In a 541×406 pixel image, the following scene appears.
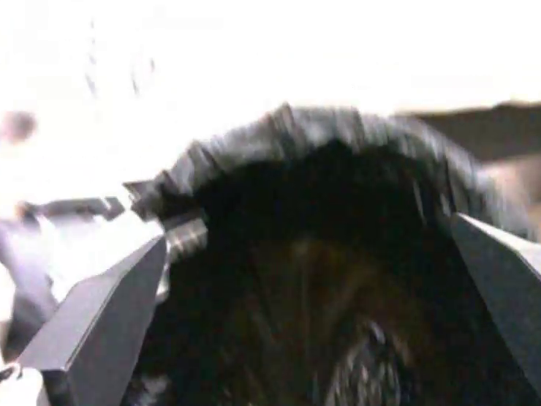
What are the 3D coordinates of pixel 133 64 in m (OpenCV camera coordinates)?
(-0.140, -0.106, 0.374)

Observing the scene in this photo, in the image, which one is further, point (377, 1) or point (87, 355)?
point (377, 1)

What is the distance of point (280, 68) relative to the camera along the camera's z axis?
1.440ft

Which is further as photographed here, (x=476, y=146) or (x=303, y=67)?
(x=476, y=146)

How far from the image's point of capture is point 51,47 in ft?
1.151

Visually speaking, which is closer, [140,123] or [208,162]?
[208,162]

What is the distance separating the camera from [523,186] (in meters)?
0.920

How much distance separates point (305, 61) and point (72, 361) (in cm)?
41.3

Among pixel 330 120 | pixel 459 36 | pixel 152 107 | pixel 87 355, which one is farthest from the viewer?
pixel 459 36

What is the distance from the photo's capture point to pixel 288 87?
0.449m

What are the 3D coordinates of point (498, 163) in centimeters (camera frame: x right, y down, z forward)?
(48.2, -6.3, 74.5)

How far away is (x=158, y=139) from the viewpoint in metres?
0.418

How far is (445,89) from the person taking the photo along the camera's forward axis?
0.539 meters

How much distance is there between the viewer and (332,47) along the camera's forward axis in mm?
450

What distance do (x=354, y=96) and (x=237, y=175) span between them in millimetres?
301

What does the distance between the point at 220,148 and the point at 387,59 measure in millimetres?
349

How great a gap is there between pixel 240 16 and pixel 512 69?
1.483ft

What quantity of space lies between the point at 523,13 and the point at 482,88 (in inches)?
3.92

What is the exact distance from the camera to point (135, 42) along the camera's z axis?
369 mm

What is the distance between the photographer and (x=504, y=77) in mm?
565

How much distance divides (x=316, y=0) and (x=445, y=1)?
0.198m

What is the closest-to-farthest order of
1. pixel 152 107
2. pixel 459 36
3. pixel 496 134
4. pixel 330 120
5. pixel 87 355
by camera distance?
pixel 87 355
pixel 330 120
pixel 152 107
pixel 459 36
pixel 496 134

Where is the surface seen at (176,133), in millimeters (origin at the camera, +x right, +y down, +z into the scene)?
(-108, -61, 424)
